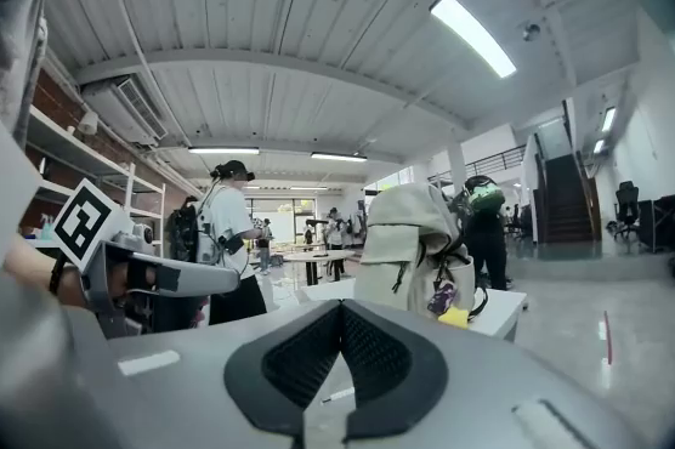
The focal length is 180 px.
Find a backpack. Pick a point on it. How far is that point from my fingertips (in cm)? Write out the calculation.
Where the fingertips would meet: pixel (334, 296), depth ≈ 10.7 cm
Backpack: pixel (414, 251), depth ≈ 41.8 cm
Ahead = object depth - fingertip depth = 41.8 - 10.7 = 31.1 cm
Right of the fingertips ≈ 17.3 cm
Down from the fingertips ≈ 4.6 cm
Total distance = sqrt(ahead^2 + right^2 + down^2) = sqrt(31.1^2 + 17.3^2 + 4.6^2) = 35.9 cm
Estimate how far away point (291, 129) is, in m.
2.99
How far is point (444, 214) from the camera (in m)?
0.43
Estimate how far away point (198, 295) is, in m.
0.13
